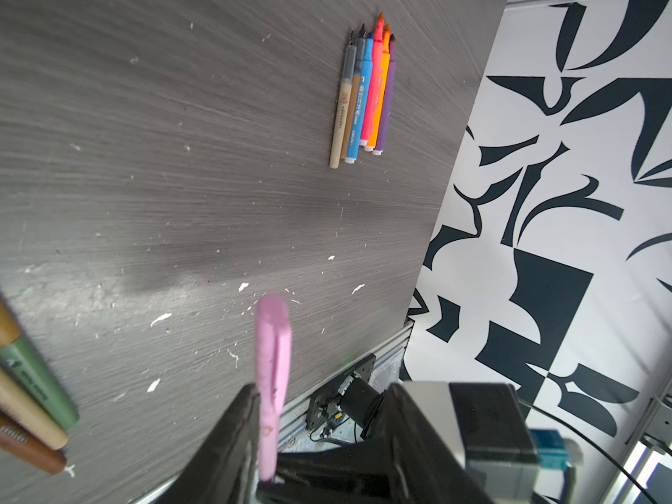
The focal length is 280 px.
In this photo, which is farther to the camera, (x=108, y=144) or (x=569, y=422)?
(x=569, y=422)

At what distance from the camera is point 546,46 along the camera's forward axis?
57.6 centimetres

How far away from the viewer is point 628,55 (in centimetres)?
51.7

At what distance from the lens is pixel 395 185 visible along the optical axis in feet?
1.489

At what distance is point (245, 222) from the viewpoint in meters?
0.251

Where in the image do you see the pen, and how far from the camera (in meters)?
(272, 370), 0.114 meters

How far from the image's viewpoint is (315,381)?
0.461m

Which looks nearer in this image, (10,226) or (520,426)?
(520,426)

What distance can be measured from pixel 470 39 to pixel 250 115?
0.467 m

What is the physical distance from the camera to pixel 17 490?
0.179 metres

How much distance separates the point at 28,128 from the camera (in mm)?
129

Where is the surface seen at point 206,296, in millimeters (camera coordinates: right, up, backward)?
(-116, -37, -244)

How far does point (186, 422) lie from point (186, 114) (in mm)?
268

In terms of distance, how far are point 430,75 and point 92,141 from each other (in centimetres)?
43.5

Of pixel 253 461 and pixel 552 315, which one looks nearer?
pixel 253 461

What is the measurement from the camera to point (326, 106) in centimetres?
28.1

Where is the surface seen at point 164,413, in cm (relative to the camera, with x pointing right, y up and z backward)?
(-15.7, -13.8, -25.1)

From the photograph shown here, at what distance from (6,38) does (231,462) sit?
0.629ft
